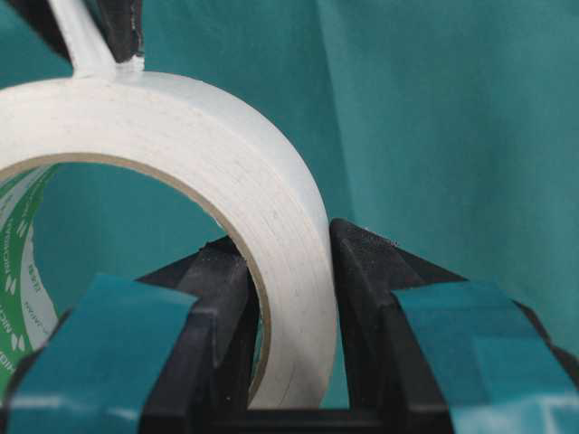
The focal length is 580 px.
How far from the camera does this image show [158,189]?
12.38 inches

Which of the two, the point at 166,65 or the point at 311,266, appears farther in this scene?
the point at 166,65

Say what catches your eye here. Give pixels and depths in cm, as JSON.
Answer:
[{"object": "duct tape", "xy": [271, 262], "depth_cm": 12.1}]

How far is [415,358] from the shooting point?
3.01 inches

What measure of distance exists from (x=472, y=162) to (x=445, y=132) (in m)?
0.022

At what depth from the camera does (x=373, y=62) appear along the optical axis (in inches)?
12.18

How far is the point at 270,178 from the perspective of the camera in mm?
115

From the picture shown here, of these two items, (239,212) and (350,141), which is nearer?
(239,212)

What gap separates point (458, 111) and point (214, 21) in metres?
0.140

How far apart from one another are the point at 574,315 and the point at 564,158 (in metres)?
0.087

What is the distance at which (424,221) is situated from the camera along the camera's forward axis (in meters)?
0.317

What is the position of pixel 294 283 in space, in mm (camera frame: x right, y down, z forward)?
(3, 15, 123)

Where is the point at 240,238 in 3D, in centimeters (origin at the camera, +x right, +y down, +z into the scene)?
(-0.8, 0.5, 11.9)

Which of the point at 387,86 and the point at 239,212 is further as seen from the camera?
the point at 387,86

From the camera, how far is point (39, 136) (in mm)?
112

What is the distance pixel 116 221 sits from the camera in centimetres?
31.8

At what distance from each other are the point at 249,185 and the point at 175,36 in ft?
0.721

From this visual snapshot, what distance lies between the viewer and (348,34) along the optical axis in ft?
1.015
